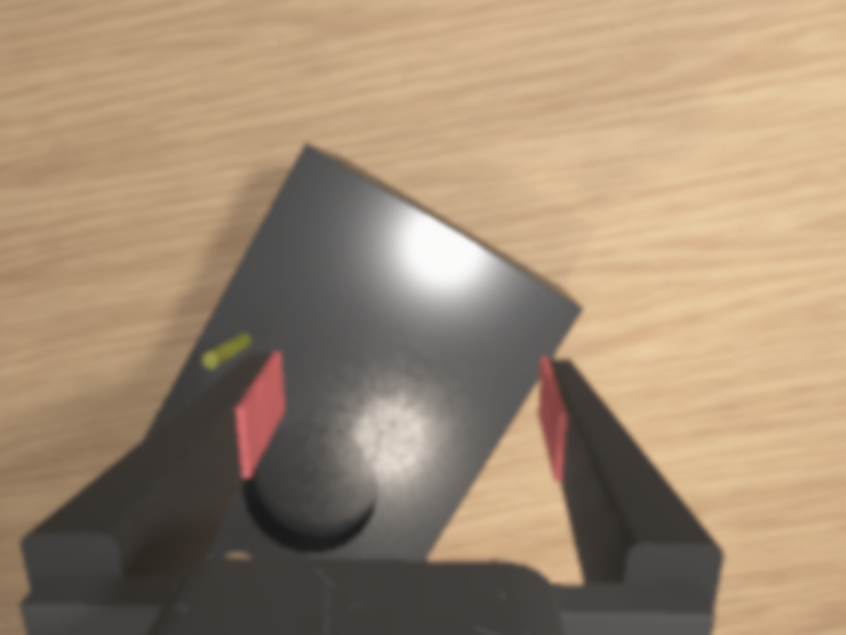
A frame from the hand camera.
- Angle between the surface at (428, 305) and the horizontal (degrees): 0
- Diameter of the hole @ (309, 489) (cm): 5.0
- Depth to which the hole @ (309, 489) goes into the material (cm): 1.3
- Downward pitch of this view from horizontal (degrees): 78
